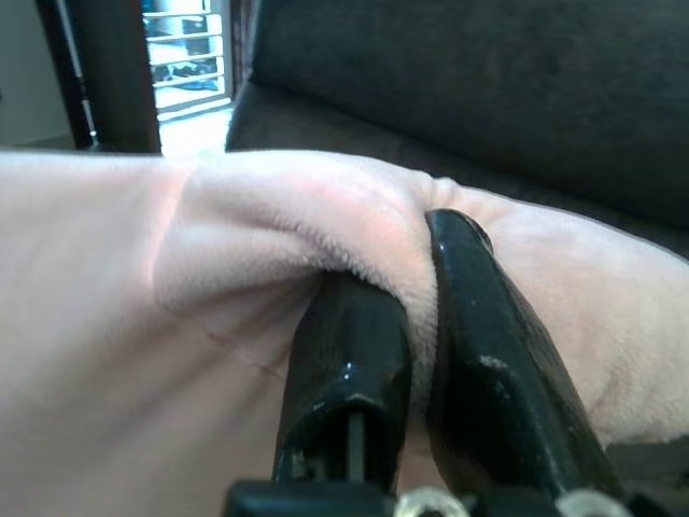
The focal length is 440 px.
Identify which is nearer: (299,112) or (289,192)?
(289,192)

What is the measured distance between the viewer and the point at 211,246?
0.073 m

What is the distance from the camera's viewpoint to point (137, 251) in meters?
0.084

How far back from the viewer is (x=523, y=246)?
9.1 centimetres

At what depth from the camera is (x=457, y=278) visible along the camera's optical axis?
0.203ft

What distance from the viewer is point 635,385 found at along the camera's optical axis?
77mm

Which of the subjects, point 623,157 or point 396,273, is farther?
point 623,157

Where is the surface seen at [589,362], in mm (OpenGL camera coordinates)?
(43, -20, -76)

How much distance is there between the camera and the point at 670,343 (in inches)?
3.15

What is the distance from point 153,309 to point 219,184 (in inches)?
1.03

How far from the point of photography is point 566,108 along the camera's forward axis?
1.267 ft

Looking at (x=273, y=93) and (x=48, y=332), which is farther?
(x=273, y=93)

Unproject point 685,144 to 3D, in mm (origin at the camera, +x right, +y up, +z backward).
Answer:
(279, 83, -355)

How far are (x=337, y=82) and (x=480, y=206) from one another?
43.7cm

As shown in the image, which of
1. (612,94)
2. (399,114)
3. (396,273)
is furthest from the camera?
(399,114)

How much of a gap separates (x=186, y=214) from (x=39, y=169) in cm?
4.3

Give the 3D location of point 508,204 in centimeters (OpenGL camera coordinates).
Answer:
(4.1, 1.1, -10.9)

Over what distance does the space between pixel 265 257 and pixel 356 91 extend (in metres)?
0.463

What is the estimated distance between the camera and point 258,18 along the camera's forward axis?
1.795 ft

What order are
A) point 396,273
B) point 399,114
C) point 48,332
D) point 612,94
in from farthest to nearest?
point 399,114 → point 612,94 → point 48,332 → point 396,273

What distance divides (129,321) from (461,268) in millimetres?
61

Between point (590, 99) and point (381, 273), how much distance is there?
0.398 metres

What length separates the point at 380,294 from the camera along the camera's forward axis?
0.061 m
